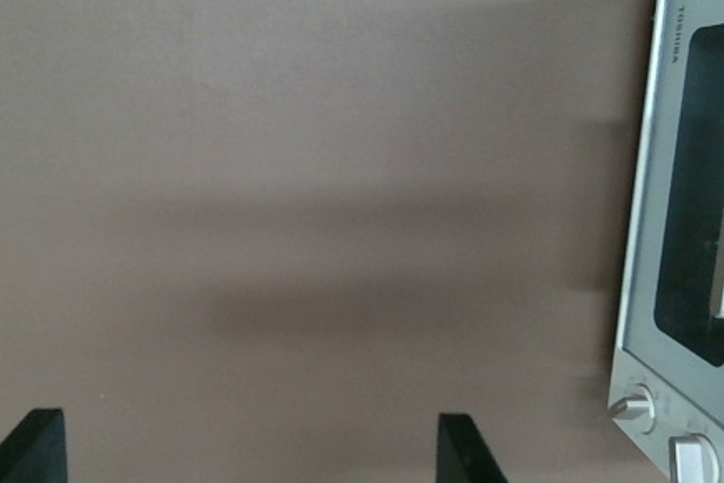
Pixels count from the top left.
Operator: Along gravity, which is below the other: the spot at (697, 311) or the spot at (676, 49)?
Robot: the spot at (676, 49)
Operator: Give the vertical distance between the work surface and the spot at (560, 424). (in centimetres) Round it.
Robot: 0 cm
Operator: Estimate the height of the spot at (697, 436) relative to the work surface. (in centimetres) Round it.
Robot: 15 cm
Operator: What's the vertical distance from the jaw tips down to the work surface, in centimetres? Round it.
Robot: 39 cm
